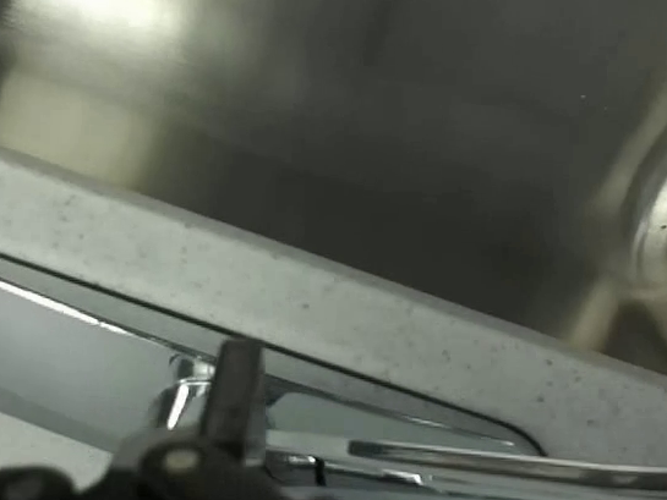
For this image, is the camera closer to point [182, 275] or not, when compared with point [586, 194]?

Yes.

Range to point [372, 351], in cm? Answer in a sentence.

I'd estimate 31.5 centimeters.

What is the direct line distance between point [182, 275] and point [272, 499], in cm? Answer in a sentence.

They're about 20.7 centimeters apart.

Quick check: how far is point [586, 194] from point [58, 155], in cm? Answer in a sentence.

That's roughly 24.6 centimeters.

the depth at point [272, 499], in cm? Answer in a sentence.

The depth is 10.2 centimeters.

